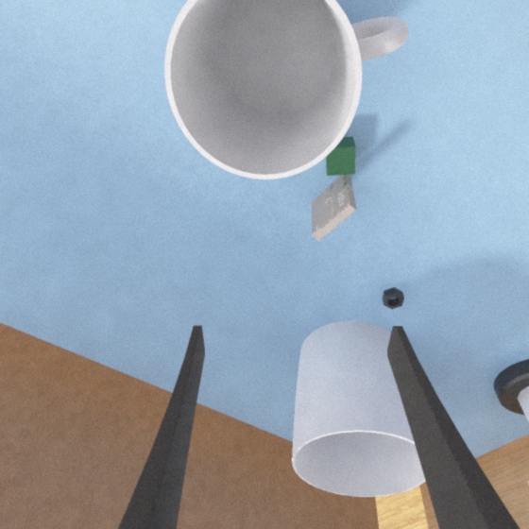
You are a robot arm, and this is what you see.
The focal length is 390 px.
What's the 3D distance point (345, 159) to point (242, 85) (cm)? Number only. 10
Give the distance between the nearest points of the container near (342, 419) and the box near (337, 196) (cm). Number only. 15
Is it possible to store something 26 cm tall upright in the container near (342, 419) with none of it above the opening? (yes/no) No.
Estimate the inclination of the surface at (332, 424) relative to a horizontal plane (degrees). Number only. 90
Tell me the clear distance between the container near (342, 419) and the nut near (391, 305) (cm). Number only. 3
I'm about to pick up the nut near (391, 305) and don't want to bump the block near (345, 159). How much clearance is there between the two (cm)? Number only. 15
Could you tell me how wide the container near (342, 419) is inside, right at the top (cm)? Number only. 13
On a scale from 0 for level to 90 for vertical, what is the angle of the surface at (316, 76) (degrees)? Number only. 0
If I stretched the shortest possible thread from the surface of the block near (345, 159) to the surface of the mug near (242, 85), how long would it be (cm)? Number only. 3
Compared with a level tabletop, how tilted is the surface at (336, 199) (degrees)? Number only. 90
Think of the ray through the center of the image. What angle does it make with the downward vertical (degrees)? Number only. 38
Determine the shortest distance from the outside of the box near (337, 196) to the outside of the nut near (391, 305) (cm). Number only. 12
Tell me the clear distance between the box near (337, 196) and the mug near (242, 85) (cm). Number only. 6
